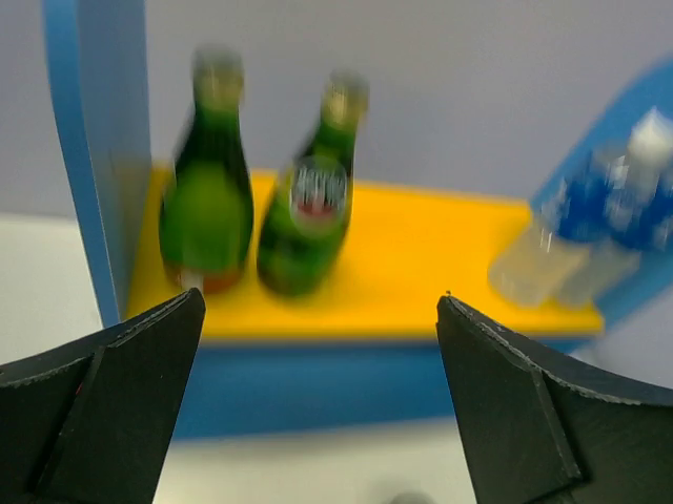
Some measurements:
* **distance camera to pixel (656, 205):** 35.4 cm.
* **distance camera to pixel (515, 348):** 9.4 cm.
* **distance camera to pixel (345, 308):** 37.0 cm.
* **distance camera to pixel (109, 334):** 10.1 cm.
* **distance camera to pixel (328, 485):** 52.2 cm.
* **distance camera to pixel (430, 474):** 57.0 cm.
